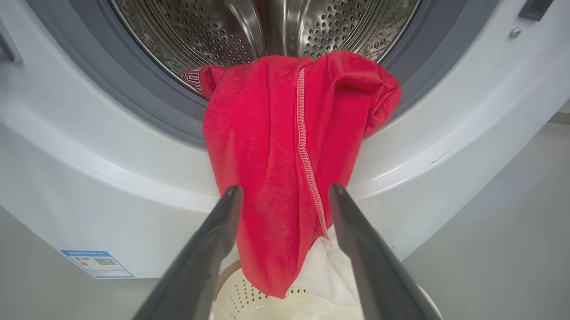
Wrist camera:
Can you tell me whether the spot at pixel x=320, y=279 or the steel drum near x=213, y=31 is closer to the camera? Pretty sure it's the spot at pixel x=320, y=279.
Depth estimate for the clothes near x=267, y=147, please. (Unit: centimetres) The camera is 19.1 centimetres from the clothes near x=267, y=147.
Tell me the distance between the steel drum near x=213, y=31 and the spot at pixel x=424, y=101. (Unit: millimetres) The distance is about 428 millimetres.
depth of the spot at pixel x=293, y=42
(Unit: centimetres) Roughly 45.0 centimetres.
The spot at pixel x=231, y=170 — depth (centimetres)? It's about 20.2 centimetres away.
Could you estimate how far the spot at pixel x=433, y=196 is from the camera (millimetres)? It's about 280 millimetres away.
